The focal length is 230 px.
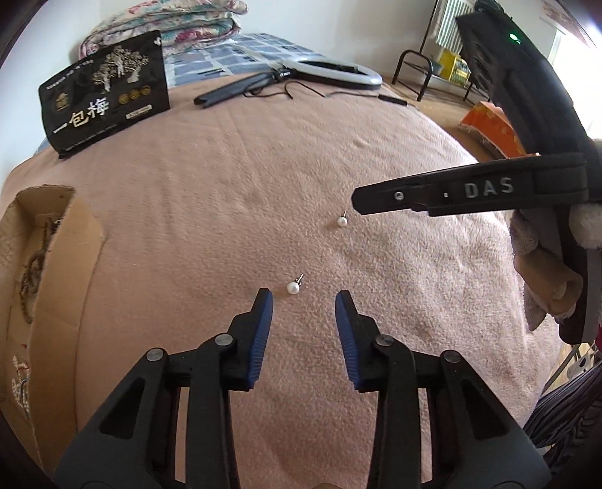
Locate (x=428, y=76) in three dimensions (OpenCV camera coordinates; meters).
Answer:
(0.938, -1.196, 1.219)

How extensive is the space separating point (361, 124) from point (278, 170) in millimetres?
177

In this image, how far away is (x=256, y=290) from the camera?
16.1 centimetres

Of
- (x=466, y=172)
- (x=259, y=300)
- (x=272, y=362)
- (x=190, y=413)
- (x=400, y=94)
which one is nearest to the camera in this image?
(x=190, y=413)

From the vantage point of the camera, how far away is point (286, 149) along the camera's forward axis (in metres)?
0.26

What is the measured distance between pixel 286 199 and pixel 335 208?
0.151 feet

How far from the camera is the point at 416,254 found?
0.20 m

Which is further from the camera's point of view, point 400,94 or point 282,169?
point 400,94

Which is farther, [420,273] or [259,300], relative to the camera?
[420,273]

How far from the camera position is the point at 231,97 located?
0.33m

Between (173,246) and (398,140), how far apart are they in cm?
32.7

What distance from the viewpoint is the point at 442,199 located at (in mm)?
85

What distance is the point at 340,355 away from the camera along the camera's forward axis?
0.14 m

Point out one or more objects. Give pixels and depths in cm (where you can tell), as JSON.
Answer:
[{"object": "pearl stud earring", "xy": [292, 288], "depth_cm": 16.2}, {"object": "cardboard jewelry box", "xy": [57, 271]}]

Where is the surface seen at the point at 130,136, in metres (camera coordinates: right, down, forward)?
(-0.260, -0.154, 0.255)

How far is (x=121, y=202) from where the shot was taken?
188 mm

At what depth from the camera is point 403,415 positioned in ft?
0.14

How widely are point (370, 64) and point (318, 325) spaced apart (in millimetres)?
2153
